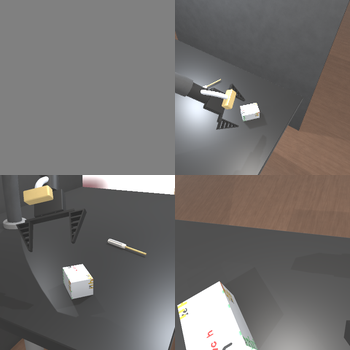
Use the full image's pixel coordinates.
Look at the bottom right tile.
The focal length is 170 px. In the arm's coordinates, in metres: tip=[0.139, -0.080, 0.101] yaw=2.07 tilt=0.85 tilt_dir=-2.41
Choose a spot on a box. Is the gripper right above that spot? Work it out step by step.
Box: at (214, 321)
Going straight down, the gripper lands at: (280, 348)
Error right in the image ≈ -0.051 m
Error up in the image ≈ 0.019 m
Image right, in the arm's axes = (cos(yaw), sin(yaw)) = (cos(2.07), sin(2.07)) = (-0.479, 0.878)
Image up, in the arm's axes = (-sin(yaw), cos(yaw)) = (-0.878, -0.479)
Move = error right × image right + error up × image up = -0.051 × (-0.479, 0.878) + 0.019 × (-0.878, -0.479) = (0.008, -0.054) m
New position = tip + move = (0.139, -0.080) + (0.008, -0.054) = (0.147, -0.134) m
Distance to move = √(0.008² + (-0.054)²) = 0.055 m
Lined up (within 0.02 m)? 0.055 ≥ 0.02, so no
